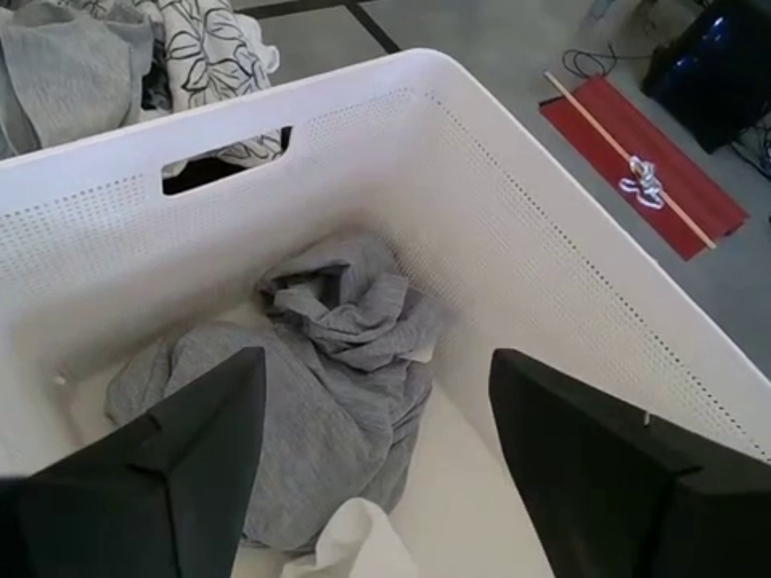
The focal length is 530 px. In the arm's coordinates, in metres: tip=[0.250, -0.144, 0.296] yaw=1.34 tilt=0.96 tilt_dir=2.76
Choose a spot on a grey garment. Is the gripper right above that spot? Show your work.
Grey garment: at (301, 386)
Going straight down, the gripper lands at: (259, 545)
Gap right in the image ≈ 0.017 m
Gap up in the image ≈ 0.094 m
Image right, in the arm's axes = (cos(yaw), sin(yaw)) = (cos(1.34), sin(1.34)) = (0.229, 0.973)
Image up, in the arm's axes = (-sin(yaw), cos(yaw)) = (-0.973, 0.229)
Move = gap right * image right + gap up * image up = 0.017 * (0.229, 0.973) + 0.094 * (-0.973, 0.229) = (-0.088, 0.038) m
Target = tip + move = (0.250, -0.144) + (-0.088, 0.038) = (0.162, -0.106) m
Distance to move = sqrt((-0.088)^2 + 0.038^2) = 0.096 m
Lined up (within 0.02 m)? 0.096 >= 0.02, so no
